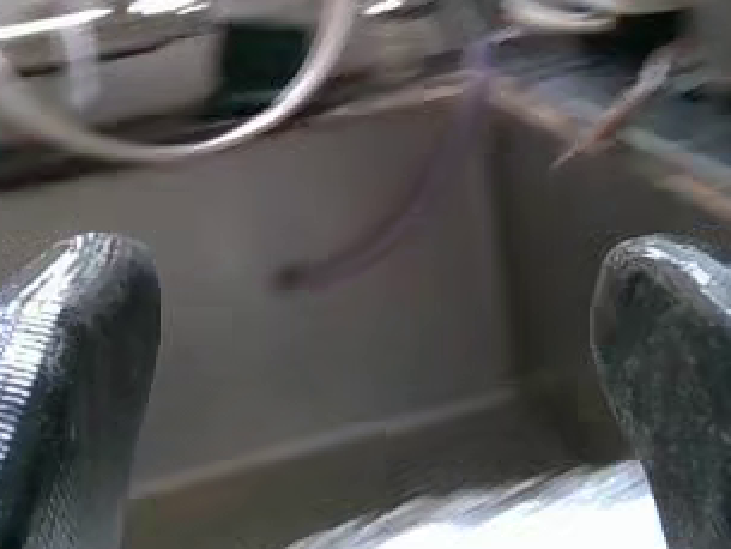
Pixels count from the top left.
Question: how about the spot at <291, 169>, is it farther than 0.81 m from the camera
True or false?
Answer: false

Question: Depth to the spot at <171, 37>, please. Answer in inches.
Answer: 21.7 in

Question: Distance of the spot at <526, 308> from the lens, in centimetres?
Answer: 60.1 cm

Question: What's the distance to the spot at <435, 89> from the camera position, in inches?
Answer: 23.4 in

